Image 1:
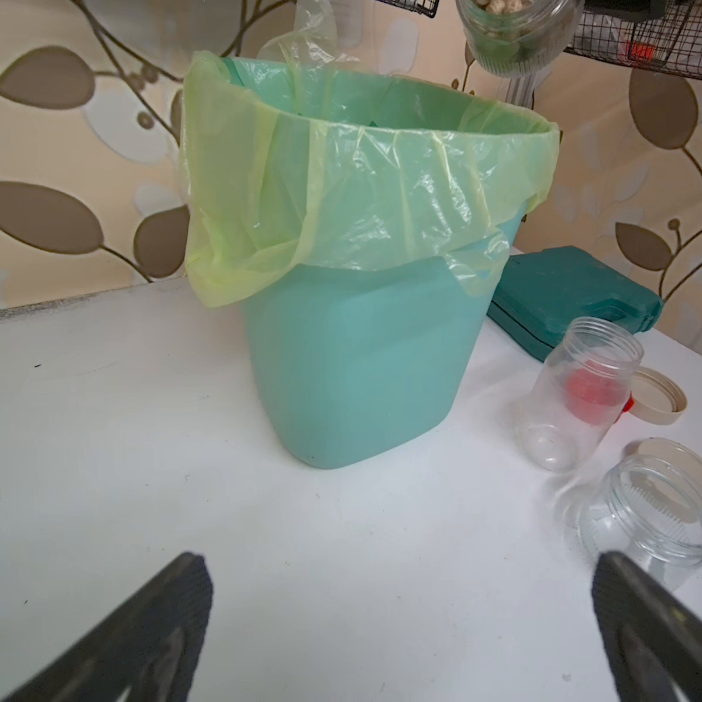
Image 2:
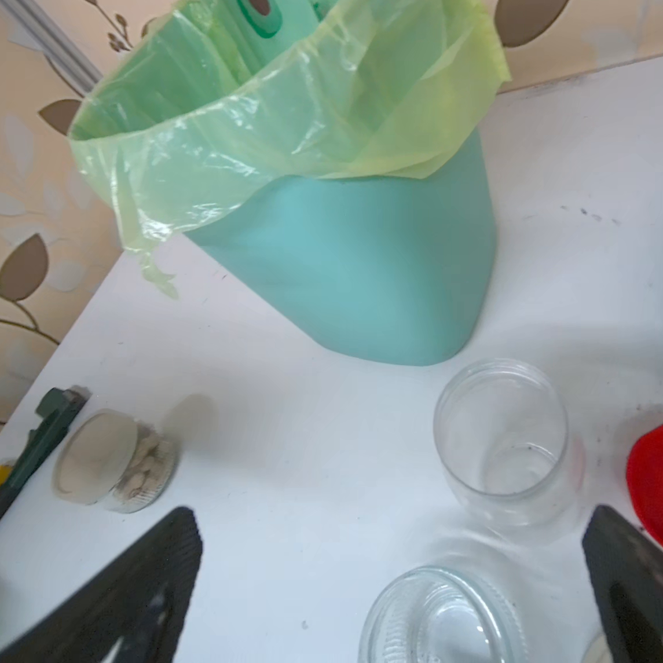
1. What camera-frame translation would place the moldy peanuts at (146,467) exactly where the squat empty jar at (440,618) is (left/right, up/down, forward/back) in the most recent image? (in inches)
Right 10.9in, down 1.7in, back 5.2in
